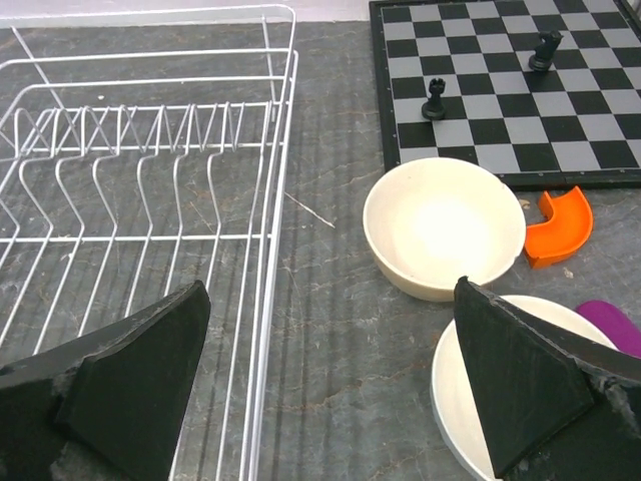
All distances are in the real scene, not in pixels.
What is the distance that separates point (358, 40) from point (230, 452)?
48.1 centimetres

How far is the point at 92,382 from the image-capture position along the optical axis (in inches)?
3.13

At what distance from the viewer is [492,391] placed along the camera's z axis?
112 millimetres

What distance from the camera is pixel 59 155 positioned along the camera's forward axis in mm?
473

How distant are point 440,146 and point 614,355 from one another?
349 mm

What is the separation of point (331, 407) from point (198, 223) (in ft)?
0.676

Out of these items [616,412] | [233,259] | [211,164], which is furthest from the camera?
[211,164]

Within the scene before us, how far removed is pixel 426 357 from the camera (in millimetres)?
322

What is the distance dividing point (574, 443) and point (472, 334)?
0.179ft

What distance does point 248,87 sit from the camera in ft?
1.671

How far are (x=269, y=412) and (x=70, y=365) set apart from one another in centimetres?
25.2

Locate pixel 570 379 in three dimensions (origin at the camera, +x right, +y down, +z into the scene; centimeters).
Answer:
(4.4, 2.5, 7.5)

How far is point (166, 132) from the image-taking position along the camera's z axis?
1.568 ft

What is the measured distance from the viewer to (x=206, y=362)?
33.4 cm

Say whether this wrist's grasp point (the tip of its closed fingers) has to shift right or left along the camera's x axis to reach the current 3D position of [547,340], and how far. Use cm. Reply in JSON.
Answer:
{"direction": "right", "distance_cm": 4.5}

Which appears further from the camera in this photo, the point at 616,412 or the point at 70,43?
the point at 70,43

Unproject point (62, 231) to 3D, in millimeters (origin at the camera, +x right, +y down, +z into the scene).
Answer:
(-244, -8, 415)

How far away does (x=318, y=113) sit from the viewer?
18.76 inches

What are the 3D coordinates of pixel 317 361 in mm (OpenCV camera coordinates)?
(-2, 91, 328)

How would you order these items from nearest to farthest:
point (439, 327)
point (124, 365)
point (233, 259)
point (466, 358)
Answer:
point (124, 365) → point (466, 358) → point (439, 327) → point (233, 259)

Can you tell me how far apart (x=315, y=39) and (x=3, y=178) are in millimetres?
389

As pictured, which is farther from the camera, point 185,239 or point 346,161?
point 346,161

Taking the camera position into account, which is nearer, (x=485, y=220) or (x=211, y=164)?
(x=485, y=220)

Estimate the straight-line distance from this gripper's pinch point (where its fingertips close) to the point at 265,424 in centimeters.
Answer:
19.7

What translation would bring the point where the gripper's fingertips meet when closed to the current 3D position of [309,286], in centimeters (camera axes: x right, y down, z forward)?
(-1.2, 2.1, 21.3)

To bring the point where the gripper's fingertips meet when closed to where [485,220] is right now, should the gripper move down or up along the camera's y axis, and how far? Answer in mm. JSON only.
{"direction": "up", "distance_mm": 33}

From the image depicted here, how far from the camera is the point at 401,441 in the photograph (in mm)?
292
